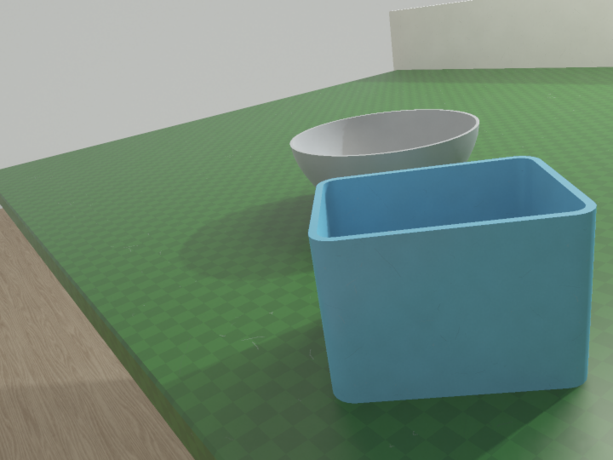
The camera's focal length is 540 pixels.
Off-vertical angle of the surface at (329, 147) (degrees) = 24
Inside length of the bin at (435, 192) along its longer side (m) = 0.110
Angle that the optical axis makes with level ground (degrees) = 21
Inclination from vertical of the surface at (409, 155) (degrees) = 8
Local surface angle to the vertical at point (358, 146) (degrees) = 28
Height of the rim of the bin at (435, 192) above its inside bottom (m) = 0.079
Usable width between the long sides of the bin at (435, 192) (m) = 0.081
